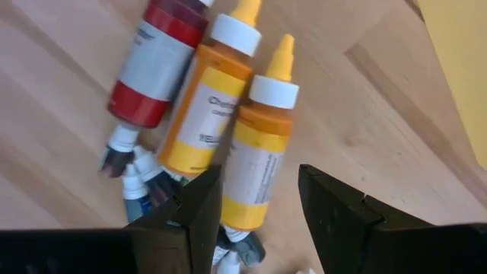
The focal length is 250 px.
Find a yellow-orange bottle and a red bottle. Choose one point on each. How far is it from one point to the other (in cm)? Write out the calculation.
Yellow-orange bottle: pixel (264, 120), depth ≈ 13.8 cm
Red bottle: pixel (175, 22), depth ≈ 13.2 cm
Difference across the image ≈ 7.1 cm
Depth difference = 13.8 − 13.2 = 0.6 cm
Total distance = √(difference across the image² + depth difference²) = √(7.1² + 0.6²) = 7.1 cm
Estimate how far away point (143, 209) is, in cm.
18.3
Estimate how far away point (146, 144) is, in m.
0.183
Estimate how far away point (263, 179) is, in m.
0.147
